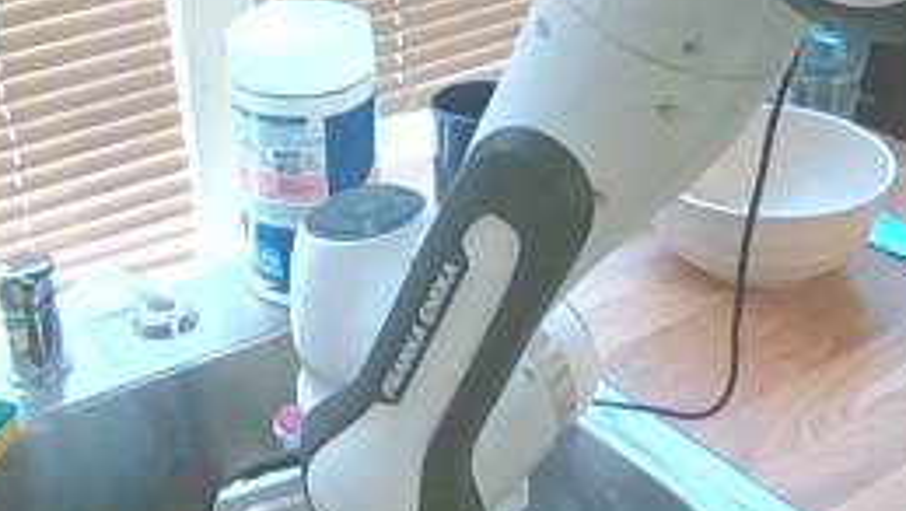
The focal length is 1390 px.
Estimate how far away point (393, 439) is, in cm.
63.9
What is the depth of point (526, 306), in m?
0.585
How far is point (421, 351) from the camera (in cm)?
61.8
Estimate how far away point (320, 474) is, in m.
0.671
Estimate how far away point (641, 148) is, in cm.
56.6
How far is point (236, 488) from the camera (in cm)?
80.8
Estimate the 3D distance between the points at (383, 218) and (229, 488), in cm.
19.9
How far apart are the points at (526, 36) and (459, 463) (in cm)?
19.7
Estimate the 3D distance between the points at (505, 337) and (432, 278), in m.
0.041
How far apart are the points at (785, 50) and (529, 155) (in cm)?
11.0
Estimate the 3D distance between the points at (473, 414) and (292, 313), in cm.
18.4
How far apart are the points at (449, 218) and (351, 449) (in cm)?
13.4
